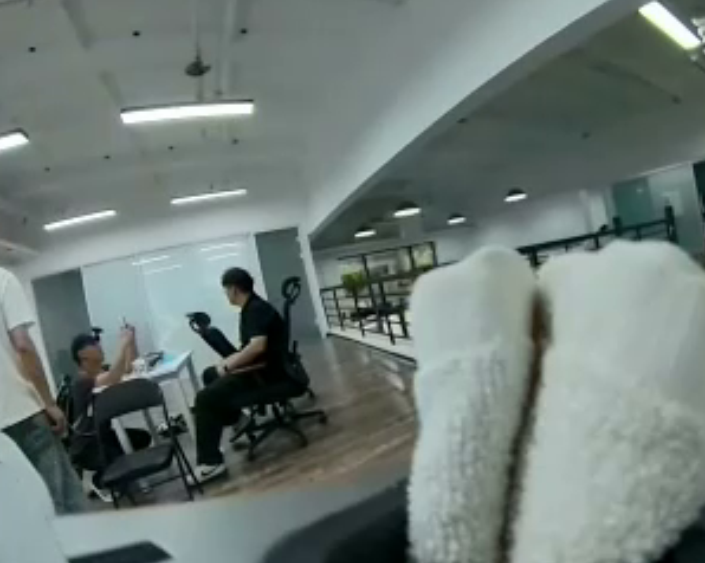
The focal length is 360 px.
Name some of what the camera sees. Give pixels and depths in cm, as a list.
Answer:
- cloth (568, 450): 4.6 cm

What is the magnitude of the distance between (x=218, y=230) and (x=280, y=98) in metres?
2.58

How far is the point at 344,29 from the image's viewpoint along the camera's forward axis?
3.41m

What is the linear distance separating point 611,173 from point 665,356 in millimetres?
5375

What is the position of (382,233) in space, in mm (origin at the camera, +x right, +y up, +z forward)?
(439, 757, 5710)

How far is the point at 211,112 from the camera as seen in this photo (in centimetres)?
339.6

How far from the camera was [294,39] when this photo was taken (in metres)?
3.58

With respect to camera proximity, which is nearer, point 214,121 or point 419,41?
point 419,41

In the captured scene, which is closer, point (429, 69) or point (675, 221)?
point (429, 69)

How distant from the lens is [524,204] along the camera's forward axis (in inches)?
175.44

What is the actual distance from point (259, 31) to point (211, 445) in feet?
11.92

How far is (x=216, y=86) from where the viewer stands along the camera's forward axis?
4273 millimetres

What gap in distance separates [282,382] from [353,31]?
338.1 centimetres

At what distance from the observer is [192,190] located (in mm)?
6281

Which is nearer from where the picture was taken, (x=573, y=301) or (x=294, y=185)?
(x=573, y=301)

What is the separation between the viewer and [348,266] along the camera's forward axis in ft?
19.75

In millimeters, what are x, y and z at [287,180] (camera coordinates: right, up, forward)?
(-1211, 1763, 6682)

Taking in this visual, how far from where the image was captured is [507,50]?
5.861 ft
